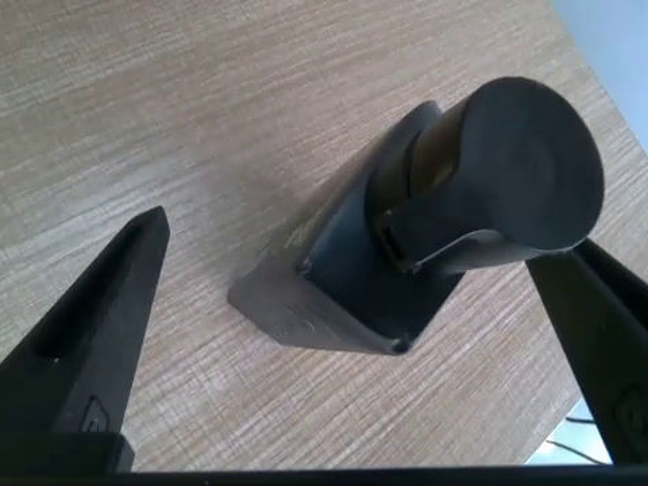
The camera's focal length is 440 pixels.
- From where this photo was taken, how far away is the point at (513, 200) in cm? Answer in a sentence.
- The range from the camera to the point at (513, 200) is 7.2 centimetres.
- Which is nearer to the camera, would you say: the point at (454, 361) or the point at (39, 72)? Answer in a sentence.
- Of the point at (454, 361) and the point at (39, 72), the one in front from the camera's view is the point at (39, 72).
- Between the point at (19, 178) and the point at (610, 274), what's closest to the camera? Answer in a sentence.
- Comparing the point at (19, 178) and the point at (610, 274), the smaller distance from the camera belongs to the point at (610, 274).
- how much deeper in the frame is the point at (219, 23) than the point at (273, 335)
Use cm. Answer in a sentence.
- Compared with the point at (273, 335), the point at (219, 23) is farther from the lens by 3.0 centimetres.
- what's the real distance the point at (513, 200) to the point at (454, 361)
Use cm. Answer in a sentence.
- Measured in 3D, the distance from the point at (513, 200) to the point at (454, 361) is 16.1 centimetres.
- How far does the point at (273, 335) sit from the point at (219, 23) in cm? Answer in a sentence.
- The point at (273, 335) lies at a distance from the point at (219, 23) of about 14.8 centimetres.
